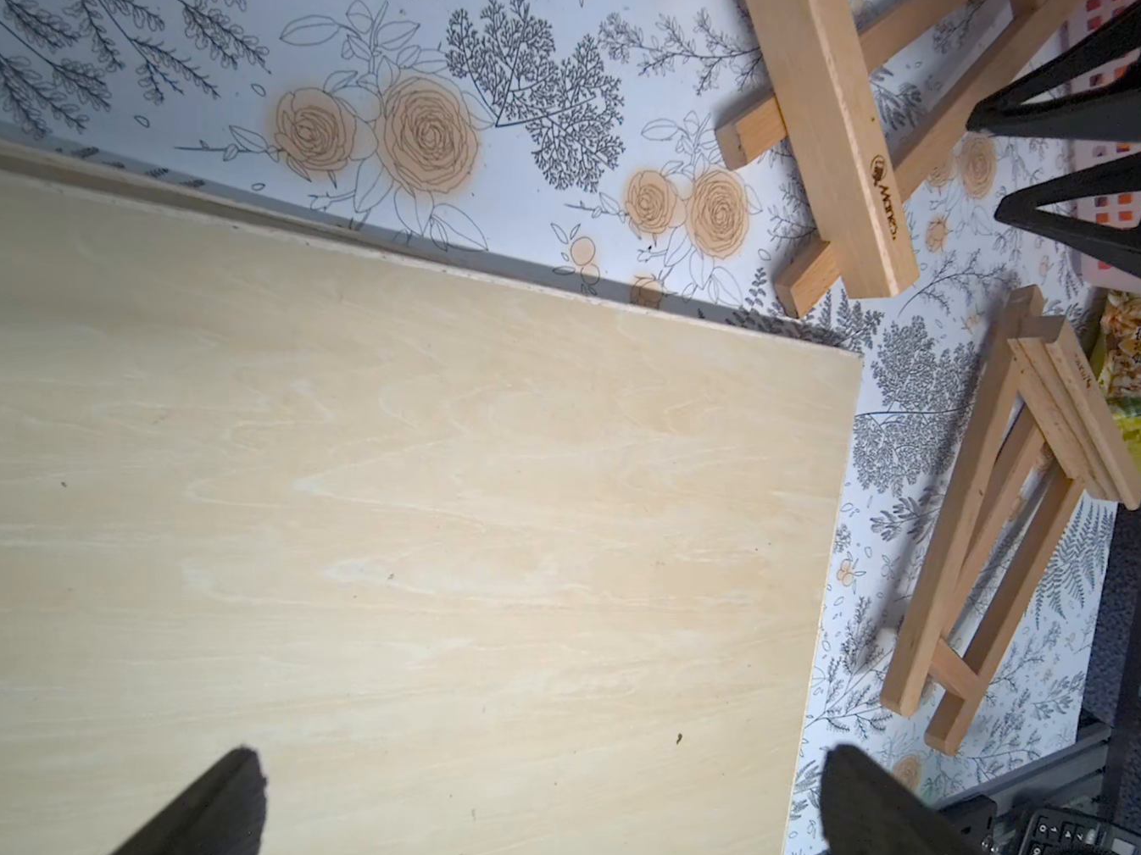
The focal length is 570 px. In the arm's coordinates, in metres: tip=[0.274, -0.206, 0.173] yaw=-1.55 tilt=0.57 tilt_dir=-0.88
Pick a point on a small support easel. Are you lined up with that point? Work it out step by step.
Small support easel: pixel (1038, 368)
Spot straight below the gripper: (370, 545)
Error right in the picture ≈ 0.420 m
Error up in the picture ≈ 0.063 m
Picture right, in the arm's axes = (cos(yaw), sin(yaw)) = (cos(-1.55), sin(-1.55)) = (0.021, -1.000)
Picture up, in the arm's axes = (-sin(yaw), cos(yaw)) = (1.000, 0.021)
Move = error right × picture right + error up × picture up = 0.420 × (0.021, -1.000) + 0.063 × (1.000, 0.021) = (0.072, -0.419) m
New position = tip + move = (0.274, -0.206) + (0.072, -0.419) = (0.346, -0.625) m
Length of the move = √(0.072² + (-0.419)²) = 0.425 m
Lined up (within 0.02 m)? 0.425 ≥ 0.02, so no
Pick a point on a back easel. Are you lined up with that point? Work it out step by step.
Back easel: pixel (824, 60)
Spot straight below the gripper: (370, 545)
Error right in the picture ≈ 0.188 m
Error up in the picture ≈ 0.184 m
Picture right, in the arm's axes = (cos(yaw), sin(yaw)) = (cos(-1.55), sin(-1.55)) = (0.021, -1.000)
Picture up, in the arm's axes = (-sin(yaw), cos(yaw)) = (1.000, 0.021)
Move = error right × picture right + error up × picture up = 0.188 × (0.021, -1.000) + 0.184 × (1.000, 0.021) = (0.188, -0.184) m
New position = tip + move = (0.274, -0.206) + (0.188, -0.184) = (0.462, -0.390) m
Length of the move = √(0.188² + (-0.184)²) = 0.263 m
Lined up (within 0.02 m)? 0.263 ≥ 0.02, so no
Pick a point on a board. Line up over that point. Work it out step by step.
Board: pixel (157, 487)
Spot straight below the gripper: (370, 545)
Error right in the picture ≈ -0.066 m
Error up in the picture ≈ 0.026 m
Picture right, in the arm's axes = (cos(yaw), sin(yaw)) = (cos(-1.55), sin(-1.55)) = (0.021, -1.000)
Picture up, in the arm's axes = (-sin(yaw), cos(yaw)) = (1.000, 0.021)
Move = error right × picture right + error up × picture up = -0.066 × (0.021, -1.000) + 0.026 × (1.000, 0.021) = (0.025, 0.067) m
New position = tip + move = (0.274, -0.206) + (0.025, 0.067) = (0.299, -0.139) m
Length of the move = √(0.025² + 0.067²) = 0.072 m
Lined up before the move (within 0.02 m)? 0.072 ≥ 0.02, so no
